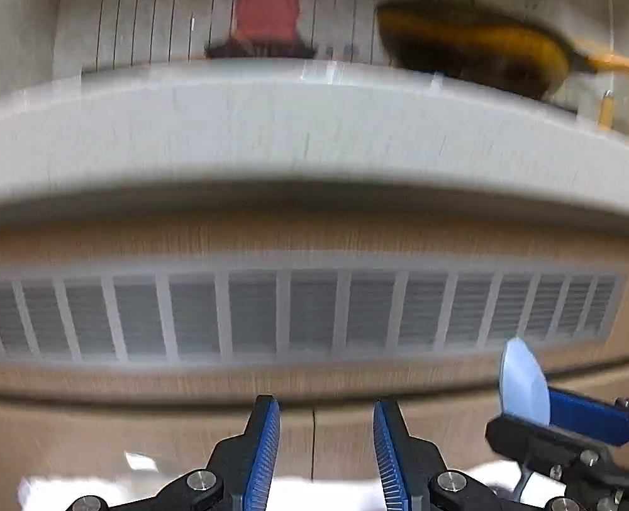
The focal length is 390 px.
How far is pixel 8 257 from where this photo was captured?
20.2 centimetres

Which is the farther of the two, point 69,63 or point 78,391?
point 69,63

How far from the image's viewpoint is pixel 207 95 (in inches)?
6.77

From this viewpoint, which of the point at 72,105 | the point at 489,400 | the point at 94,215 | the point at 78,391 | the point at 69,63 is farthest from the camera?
the point at 69,63

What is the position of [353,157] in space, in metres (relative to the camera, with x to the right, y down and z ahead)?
(0.020, -0.050, 0.192)

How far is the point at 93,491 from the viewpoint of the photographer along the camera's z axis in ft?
0.864

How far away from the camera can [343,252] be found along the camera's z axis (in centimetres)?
23.4

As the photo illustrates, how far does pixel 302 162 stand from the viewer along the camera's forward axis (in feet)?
0.624

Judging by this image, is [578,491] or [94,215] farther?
[94,215]

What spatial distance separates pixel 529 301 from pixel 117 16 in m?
0.859

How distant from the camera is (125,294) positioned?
22.3 cm

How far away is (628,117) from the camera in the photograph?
0.737 meters

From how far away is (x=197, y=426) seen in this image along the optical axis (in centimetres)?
26.9

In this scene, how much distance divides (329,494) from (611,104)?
3.135ft

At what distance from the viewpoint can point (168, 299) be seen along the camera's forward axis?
8.97 inches

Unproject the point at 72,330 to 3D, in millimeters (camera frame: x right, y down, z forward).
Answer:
(-167, 46, 224)

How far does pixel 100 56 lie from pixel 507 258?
812 millimetres

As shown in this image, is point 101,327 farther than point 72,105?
Yes

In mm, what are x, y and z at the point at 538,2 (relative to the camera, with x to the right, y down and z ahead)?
(538, -656, 692)

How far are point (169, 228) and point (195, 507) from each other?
0.580 feet

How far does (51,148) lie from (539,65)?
507 mm

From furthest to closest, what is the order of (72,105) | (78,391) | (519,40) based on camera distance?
(519,40)
(78,391)
(72,105)

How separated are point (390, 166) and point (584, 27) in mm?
1040
